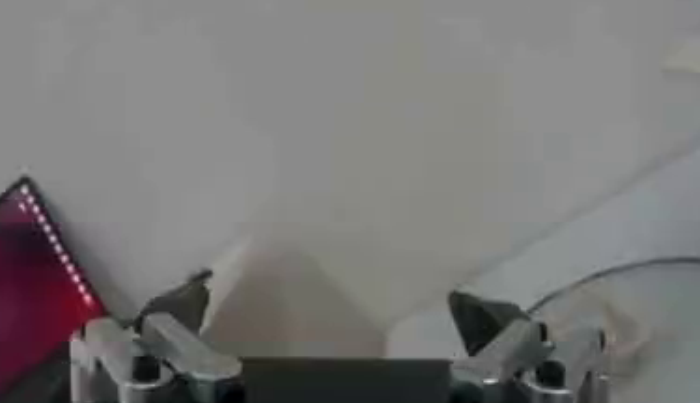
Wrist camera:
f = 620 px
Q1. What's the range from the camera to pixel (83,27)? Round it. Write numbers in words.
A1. seventy-five centimetres

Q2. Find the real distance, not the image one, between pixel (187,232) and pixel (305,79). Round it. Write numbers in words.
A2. twenty-eight centimetres

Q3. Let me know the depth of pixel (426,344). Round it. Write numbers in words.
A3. seventy-four centimetres

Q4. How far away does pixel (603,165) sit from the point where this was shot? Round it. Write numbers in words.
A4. seventy-two centimetres

